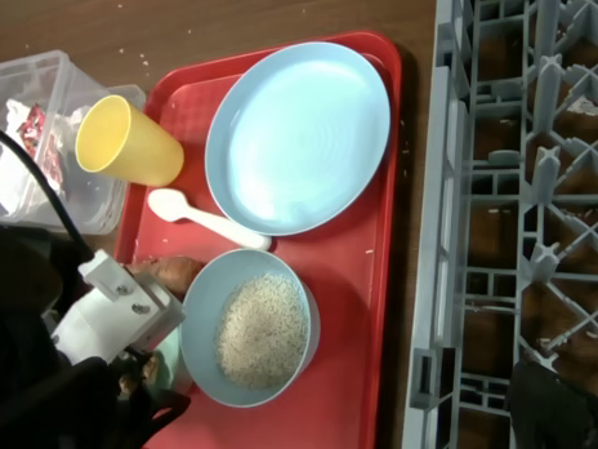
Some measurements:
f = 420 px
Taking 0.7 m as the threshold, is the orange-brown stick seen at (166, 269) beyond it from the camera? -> no
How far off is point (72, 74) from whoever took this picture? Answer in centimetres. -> 43.7 cm or so.
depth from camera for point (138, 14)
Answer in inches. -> 22.4 in from the camera.
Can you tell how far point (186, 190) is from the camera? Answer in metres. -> 0.445 m.
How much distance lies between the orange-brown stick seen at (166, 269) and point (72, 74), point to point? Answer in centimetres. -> Around 23.3 cm.
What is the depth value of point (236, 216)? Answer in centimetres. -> Depth: 39.1 cm.
